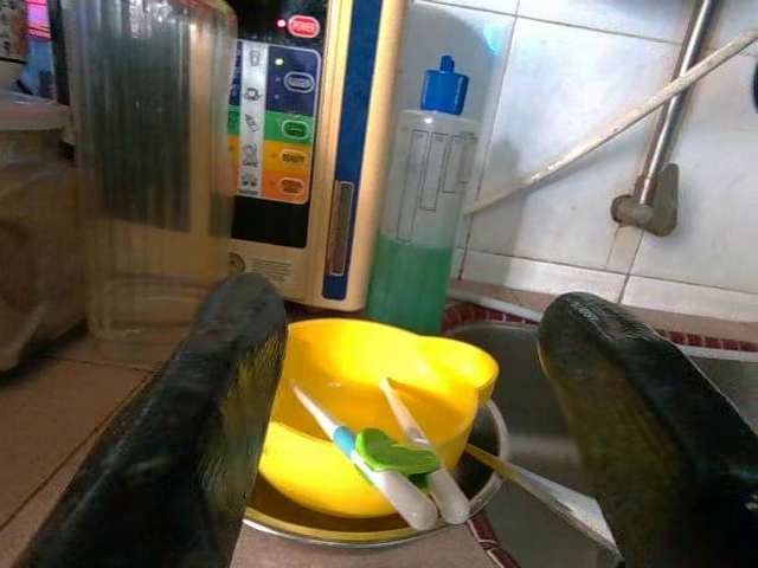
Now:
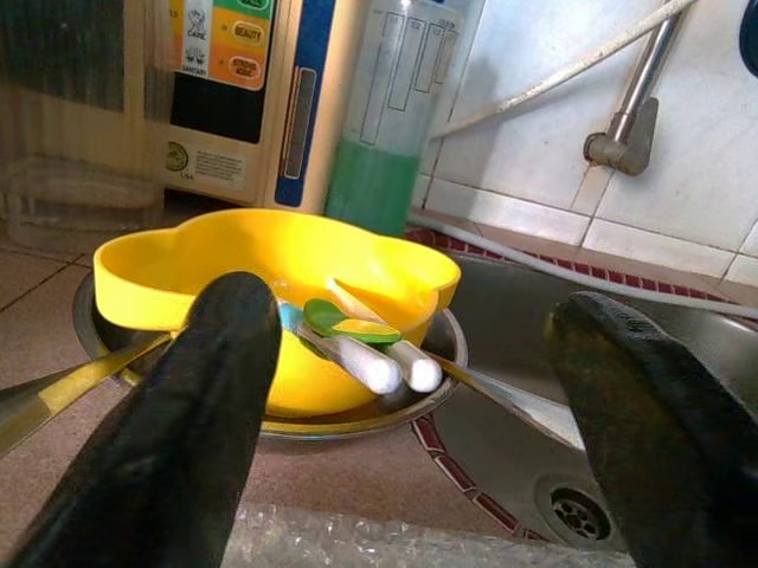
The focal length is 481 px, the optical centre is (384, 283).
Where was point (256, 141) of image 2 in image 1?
[303, 246]
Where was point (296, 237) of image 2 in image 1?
[347, 341]
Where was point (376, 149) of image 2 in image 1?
[411, 245]
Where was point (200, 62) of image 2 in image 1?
[254, 184]
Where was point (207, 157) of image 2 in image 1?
[261, 263]
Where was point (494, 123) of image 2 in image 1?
[521, 195]
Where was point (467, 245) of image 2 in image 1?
[505, 315]
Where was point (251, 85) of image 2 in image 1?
[297, 200]
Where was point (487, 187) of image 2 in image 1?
[520, 254]
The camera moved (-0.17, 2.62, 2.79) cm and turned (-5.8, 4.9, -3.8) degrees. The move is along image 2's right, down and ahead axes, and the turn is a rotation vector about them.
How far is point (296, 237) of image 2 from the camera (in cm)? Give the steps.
Same point in image 1: (347, 341)
Lens distortion: small
With the camera's turn undone = (347, 341) rotated by (5.8, -4.9, 3.8) degrees = (303, 288)
Disparity in y = 288 - 237 = 51 px
Pixels from centre = 288 - 283 = 5 px
Depth = (focal length * move down - pixels from centre * move ahead) / disparity = (481 * 2.62 - 5 * 2.79) / 51 = (1260.22 - 13.95) / 51 = 1246.27 / 51 = 24.4 cm
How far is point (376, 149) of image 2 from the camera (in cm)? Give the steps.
Same point in image 1: (411, 245)
Lens distortion: small
With the camera's turn undone = (411, 245) rotated by (5.8, -4.9, 3.8) degrees = (374, 196)
Disparity in y = 196 - 149 = 47 px
Pixels from centre = 196 - 283 = -87 px
Depth = (focal length * move down - pixels from centre * move ahead) / disparity = (481 * 2.62 - (-87) * 2.79) / 47 = (1260.22 - (-242.73)) / 47 = 1502.95 / 47 = 32.0 cm
